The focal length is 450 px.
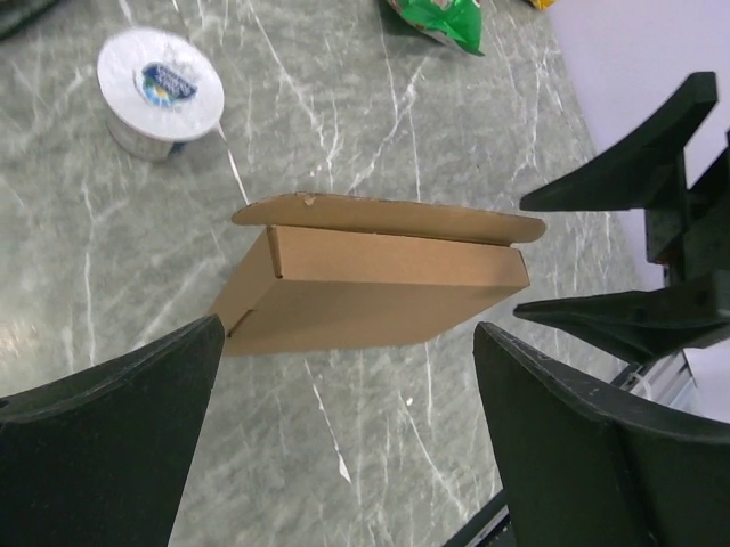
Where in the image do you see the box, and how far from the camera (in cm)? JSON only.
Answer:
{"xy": [376, 285], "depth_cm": 24.4}

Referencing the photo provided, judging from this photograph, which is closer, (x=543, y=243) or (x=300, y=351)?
(x=300, y=351)

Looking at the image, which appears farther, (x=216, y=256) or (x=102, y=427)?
(x=216, y=256)

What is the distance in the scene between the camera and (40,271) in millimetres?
276

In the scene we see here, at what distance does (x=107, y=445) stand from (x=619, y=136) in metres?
0.82

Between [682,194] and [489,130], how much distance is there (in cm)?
34.9

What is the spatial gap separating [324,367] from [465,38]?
1.308 ft

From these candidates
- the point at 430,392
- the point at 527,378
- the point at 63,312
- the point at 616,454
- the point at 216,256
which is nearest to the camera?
the point at 616,454

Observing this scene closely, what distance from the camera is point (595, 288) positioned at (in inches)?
24.86

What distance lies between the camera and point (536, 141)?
24.22 inches

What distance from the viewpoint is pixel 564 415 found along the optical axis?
82 millimetres

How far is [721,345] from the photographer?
702mm

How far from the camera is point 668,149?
9.25 inches

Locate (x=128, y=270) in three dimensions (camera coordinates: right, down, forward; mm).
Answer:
(-161, -4, 303)

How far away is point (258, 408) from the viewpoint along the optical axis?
13.22 inches

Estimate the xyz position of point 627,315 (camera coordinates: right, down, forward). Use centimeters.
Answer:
(13.1, 1.9, 22.0)

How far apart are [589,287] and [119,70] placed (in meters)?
0.60

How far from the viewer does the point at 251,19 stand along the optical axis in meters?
0.39
